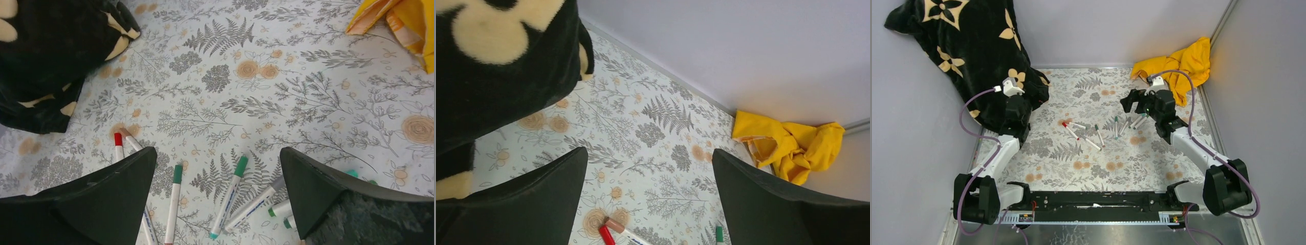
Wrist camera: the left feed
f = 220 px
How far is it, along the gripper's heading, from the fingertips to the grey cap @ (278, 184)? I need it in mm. I'd say 49 millimeters.
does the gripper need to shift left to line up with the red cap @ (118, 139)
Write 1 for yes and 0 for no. 1
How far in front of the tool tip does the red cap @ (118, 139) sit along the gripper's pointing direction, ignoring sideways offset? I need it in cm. Around 17.4 centimeters forward.
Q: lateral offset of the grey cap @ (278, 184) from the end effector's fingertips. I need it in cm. 8.1 centimeters right.
